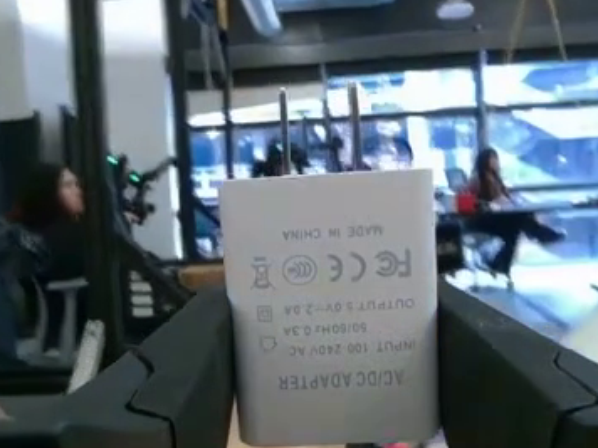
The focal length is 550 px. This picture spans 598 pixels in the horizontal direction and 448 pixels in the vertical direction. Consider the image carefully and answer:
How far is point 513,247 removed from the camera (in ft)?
12.874

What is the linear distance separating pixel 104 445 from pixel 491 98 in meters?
4.428

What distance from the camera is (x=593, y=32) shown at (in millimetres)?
3959

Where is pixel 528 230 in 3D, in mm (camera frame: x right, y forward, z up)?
(1677, 4016, -48)

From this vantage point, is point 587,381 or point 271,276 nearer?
point 587,381

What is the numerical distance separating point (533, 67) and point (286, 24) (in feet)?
6.149

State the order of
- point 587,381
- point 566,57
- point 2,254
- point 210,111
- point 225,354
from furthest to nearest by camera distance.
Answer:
point 566,57 → point 210,111 → point 2,254 → point 225,354 → point 587,381

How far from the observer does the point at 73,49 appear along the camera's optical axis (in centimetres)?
73.7

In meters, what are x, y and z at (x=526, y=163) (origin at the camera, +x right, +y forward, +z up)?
(1.716, 4.131, 0.458)

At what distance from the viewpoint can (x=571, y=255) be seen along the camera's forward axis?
13.285ft

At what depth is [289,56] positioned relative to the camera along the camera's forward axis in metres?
4.134

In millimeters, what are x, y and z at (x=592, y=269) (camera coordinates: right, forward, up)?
(2163, 4050, -334)

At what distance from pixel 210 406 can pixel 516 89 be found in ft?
14.607

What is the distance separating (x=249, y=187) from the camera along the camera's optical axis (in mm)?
94

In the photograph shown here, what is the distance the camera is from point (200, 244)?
216.6cm

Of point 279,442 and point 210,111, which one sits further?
point 210,111

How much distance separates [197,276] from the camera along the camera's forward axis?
1775mm

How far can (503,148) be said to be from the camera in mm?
4139

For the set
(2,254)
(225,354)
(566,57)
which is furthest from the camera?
(566,57)

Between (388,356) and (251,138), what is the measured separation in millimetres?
3886

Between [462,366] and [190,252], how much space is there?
2091 mm

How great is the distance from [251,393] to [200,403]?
0.023m

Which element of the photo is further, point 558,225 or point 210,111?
point 558,225
